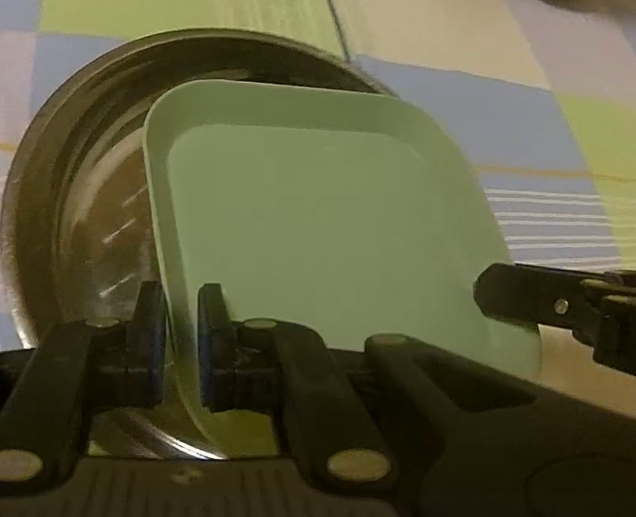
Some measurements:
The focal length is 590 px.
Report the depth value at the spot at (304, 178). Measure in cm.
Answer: About 21.8 cm.
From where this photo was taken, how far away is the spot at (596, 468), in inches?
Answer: Approximately 2.5 in.
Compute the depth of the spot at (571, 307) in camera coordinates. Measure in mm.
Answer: 206 mm or so.
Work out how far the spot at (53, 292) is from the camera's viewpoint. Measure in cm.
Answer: Depth: 18.9 cm.
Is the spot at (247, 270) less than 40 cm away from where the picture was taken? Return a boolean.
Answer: true
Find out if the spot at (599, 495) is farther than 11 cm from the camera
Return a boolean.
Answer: false
